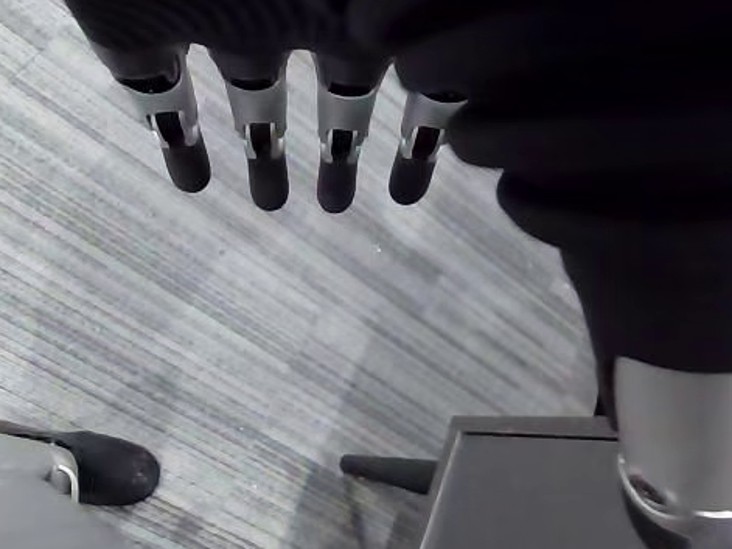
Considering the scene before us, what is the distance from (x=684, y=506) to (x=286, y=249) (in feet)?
1.98

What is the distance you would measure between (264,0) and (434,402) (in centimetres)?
69.0

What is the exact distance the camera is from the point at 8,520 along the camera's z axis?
16.2cm

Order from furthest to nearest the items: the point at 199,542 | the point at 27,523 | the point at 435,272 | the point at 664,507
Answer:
the point at 435,272 → the point at 199,542 → the point at 27,523 → the point at 664,507

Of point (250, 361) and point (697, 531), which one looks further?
point (250, 361)

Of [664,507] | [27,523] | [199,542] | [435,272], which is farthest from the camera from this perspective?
[435,272]

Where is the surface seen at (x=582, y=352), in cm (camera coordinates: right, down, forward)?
(39.4, 14.3, 87.9)

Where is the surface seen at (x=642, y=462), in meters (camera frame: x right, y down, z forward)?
(0.036, 0.025, 0.063)

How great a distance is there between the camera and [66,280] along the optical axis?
52.2 centimetres

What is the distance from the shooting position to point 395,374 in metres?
0.68

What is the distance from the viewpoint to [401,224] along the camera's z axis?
73.9cm

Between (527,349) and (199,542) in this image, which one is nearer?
(199,542)

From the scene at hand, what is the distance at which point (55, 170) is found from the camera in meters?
0.54

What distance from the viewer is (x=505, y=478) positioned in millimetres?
367

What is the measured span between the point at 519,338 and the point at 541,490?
498mm

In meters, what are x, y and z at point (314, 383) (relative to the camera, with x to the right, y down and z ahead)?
(-0.070, 0.145, 0.625)

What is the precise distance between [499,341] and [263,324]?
0.40m

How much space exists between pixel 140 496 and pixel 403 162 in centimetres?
52.0

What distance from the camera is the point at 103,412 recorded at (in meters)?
0.51

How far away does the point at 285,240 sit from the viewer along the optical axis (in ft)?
2.12

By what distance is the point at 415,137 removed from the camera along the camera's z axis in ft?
0.43

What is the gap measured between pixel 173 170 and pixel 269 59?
0.07 metres

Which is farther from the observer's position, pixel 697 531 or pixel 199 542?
pixel 199 542
